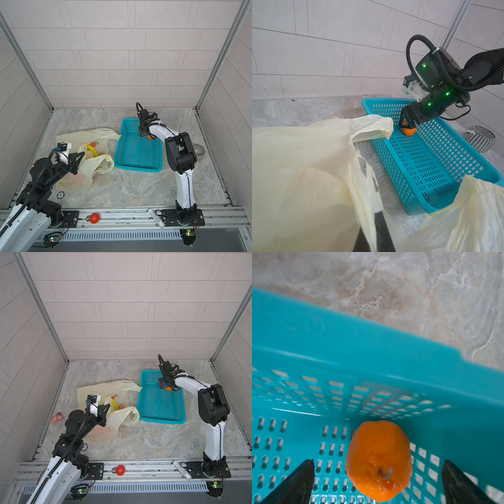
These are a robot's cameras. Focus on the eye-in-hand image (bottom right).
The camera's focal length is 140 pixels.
Question: Camera-to-teal basket at pixel (466, 374) range?
1) 114 millimeters
2) 53 millimeters
Answer: 2

Question: Camera-to-surface at (415, 464) range?
1) 125 millimeters
2) 84 millimeters
3) 188 millimeters
Answer: 1

Question: Camera-to-orange fruit at pixel (378, 459) range?
1) 70 millimeters
2) 49 millimeters
3) 100 millimeters
Answer: 3

Question: Camera-to-surface at (435, 340) range?
1) 269 millimeters
2) 169 millimeters
Answer: 2

